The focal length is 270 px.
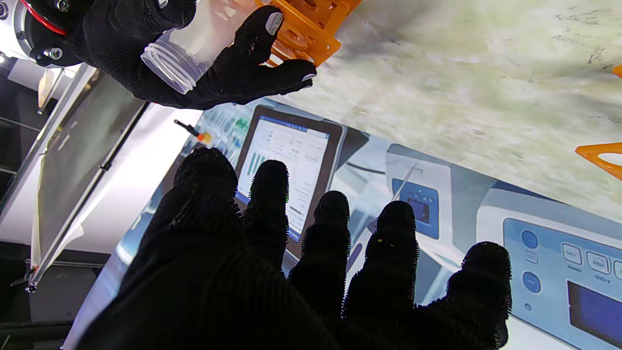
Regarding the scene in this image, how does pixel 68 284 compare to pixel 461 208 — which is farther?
pixel 68 284

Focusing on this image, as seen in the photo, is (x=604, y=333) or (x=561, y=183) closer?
(x=561, y=183)

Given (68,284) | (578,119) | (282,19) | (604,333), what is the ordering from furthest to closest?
(68,284), (604,333), (578,119), (282,19)

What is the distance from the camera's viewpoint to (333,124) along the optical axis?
31.02 inches

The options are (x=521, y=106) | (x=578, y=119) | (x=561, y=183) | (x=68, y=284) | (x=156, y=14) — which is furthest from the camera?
(x=68, y=284)

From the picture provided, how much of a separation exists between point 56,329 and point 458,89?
359.2 cm

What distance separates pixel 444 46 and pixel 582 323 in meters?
0.495

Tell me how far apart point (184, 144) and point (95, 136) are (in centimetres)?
79.9

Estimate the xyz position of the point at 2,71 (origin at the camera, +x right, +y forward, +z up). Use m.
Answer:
(-3.555, 2.998, 1.193)

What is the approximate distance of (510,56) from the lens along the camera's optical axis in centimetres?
16.9

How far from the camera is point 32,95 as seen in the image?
309.5 cm

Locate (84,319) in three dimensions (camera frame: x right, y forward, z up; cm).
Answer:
(-86.6, 101.4, -56.3)

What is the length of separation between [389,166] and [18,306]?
387.8 centimetres

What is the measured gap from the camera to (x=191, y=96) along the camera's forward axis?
0.592 feet

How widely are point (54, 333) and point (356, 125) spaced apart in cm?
341.0

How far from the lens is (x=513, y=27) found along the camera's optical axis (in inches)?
5.88

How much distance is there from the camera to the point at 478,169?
39.4cm

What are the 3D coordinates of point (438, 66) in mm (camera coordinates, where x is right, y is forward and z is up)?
(109, 220, 90)

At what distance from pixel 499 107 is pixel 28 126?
435.7 cm

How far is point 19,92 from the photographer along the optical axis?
3029 millimetres

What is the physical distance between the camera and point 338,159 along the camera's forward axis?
734 millimetres

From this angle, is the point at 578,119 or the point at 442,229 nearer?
the point at 578,119

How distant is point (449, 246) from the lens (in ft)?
1.711
